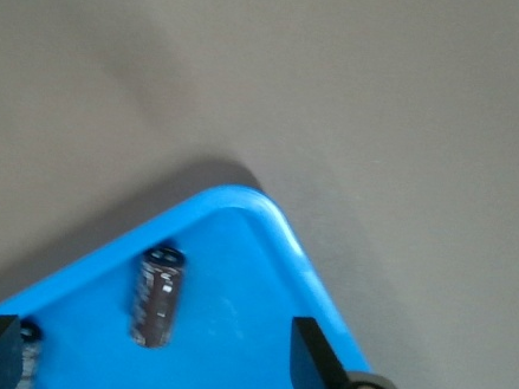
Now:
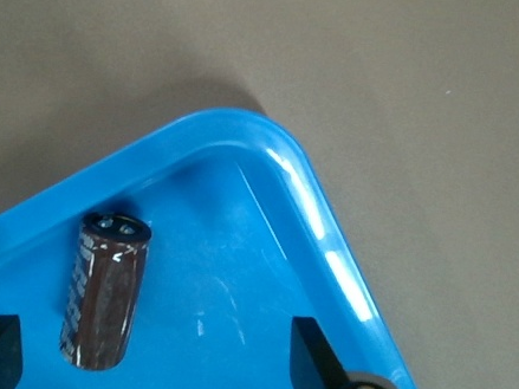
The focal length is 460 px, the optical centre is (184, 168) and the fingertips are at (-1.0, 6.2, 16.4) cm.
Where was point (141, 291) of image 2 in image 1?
[179, 296]
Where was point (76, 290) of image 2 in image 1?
[139, 297]
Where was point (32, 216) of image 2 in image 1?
[114, 254]
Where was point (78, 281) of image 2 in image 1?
[141, 292]
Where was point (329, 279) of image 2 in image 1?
[302, 289]
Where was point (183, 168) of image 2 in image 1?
[206, 219]
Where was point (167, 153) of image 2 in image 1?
[196, 212]
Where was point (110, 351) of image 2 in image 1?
[162, 336]
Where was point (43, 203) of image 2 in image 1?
[120, 246]
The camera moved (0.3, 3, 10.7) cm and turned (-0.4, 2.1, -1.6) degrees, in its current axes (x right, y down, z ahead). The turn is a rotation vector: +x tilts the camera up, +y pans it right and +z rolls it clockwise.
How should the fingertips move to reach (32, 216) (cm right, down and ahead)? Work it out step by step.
In image 1: (114, 254)
Lens distortion: small
With the camera's turn undone = (114, 254) rotated by (0.4, -2.1, 1.6) degrees = (94, 249)
Parallax in x = 94 - 32 = 62 px
Pixels from centre = 94 - 184 = -90 px
Depth = (focal length · move right - pixels from centre · move ahead) / parallax = (460 · 0.3 - (-90) · 10.7) / 62 = (138 - (-963)) / 62 = 1101 / 62 = 17.8 cm
Right of the camera = (x - centre x) · depth / focal length = (32 - 184) · 17.8 / 460 = -5.9 cm
Down from the camera = (y - centre y) · depth / focal length = (216 - 168) · 17.8 / 460 = 1.9 cm
From the fingertips = (right, down, depth) - fingertips = (-5.9, 1.9, 17.8) - (-1.0, 6.2, 16.4) = (-4.9, -4.3, 1.4) cm
Between the fingers? no
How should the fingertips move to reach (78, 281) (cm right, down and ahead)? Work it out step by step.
In image 1: (141, 292)
Lens distortion: small
With the camera's turn undone = (141, 292) rotated by (0.4, -2.1, 1.6) degrees = (121, 288)
Parallax in x = 121 - 78 = 43 px
Pixels from centre = 121 - 184 = -63 px
Depth = (focal length · move right - pixels from centre · move ahead) / parallax = (460 · 0.3 - (-63) · 10.7) / 43 = (138 - (-674.1)) / 43 = 812.1 / 43 = 18.9 cm
Right of the camera = (x - centre x) · depth / focal length = (78 - 184) · 18.9 / 460 = -4.4 cm
Down from the camera = (y - centre y) · depth / focal length = (281 - 168) · 18.9 / 460 = 4.6 cm
From the fingertips = (right, down, depth) - fingertips = (-4.4, 4.6, 18.9) - (-1.0, 6.2, 16.4) = (-3.4, -1.6, 2.5) cm
Between the fingers? no
